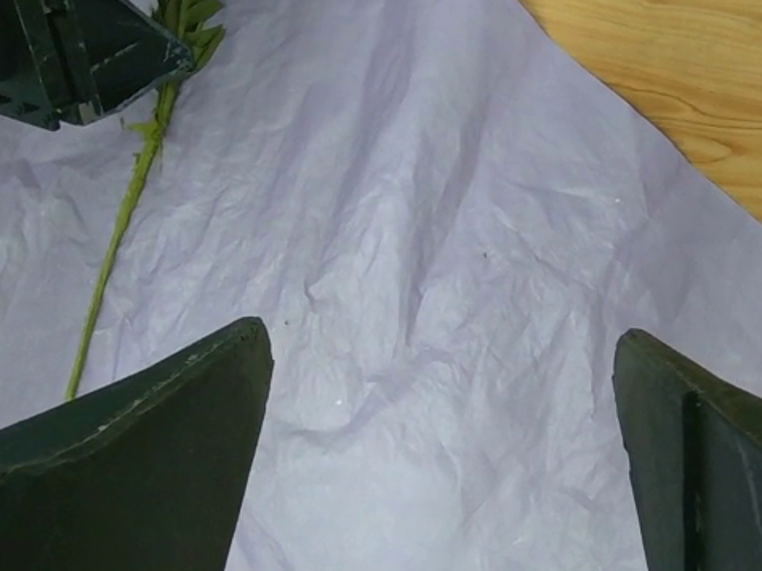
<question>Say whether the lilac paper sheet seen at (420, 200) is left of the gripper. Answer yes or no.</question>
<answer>Yes.</answer>
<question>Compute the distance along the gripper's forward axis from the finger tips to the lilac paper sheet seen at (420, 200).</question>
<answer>15.0 centimetres.</answer>
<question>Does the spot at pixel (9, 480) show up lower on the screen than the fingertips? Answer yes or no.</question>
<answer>Yes.</answer>
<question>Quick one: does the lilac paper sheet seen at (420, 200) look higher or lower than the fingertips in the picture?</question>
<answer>Higher.</answer>
